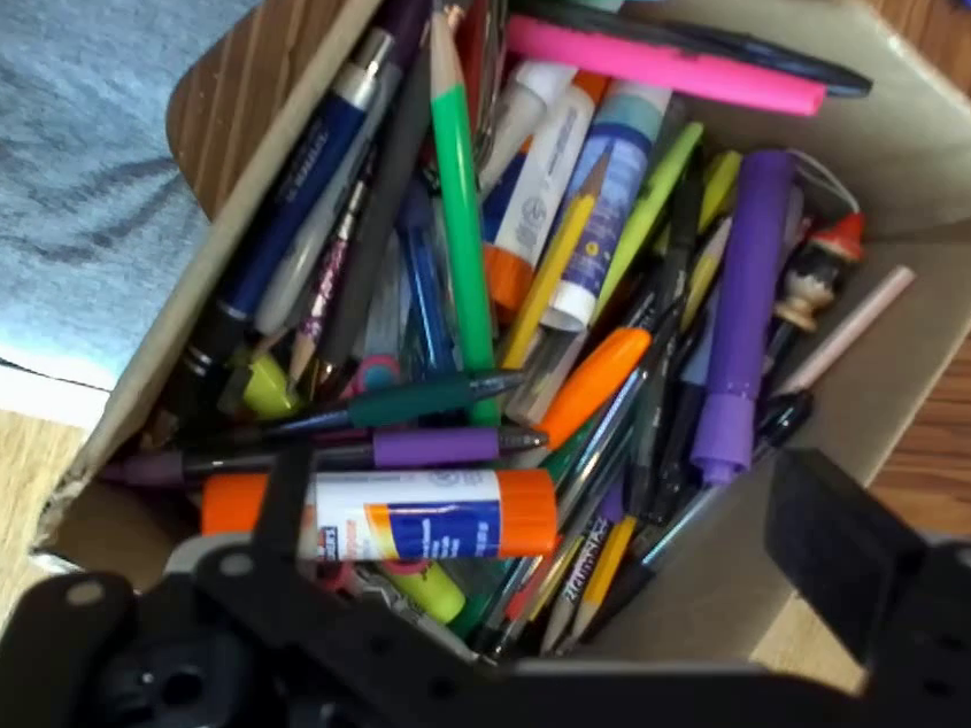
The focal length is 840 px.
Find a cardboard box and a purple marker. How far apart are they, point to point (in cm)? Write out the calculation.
Cardboard box: at (945, 164), depth ≈ 25.9 cm
Purple marker: at (749, 303), depth ≈ 28.4 cm
Gap in the image plane ≈ 6.4 cm
Depth gap = 28.4 − 25.9 = 2.5 cm
Straight-line distance = √(gap in the image plane² + depth gap²) = √(6.4² + 2.5²) = 6.9 cm
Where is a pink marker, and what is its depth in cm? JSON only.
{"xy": [669, 66], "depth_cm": 23.1}
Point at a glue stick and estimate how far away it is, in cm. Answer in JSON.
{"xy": [416, 513], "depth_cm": 24.8}
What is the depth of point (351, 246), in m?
0.253
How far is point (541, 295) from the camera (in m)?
0.263
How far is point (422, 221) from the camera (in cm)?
25.5
